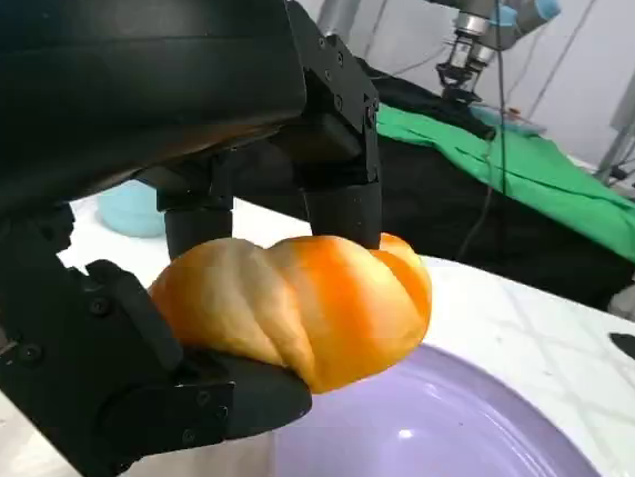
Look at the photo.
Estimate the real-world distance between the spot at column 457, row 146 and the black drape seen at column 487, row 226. About 13.8 cm
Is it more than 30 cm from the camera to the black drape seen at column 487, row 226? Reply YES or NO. YES
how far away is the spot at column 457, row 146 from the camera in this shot About 70.6 cm
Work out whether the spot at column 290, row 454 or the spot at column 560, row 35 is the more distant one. The spot at column 560, row 35
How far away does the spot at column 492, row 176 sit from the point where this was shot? About 68.2 cm
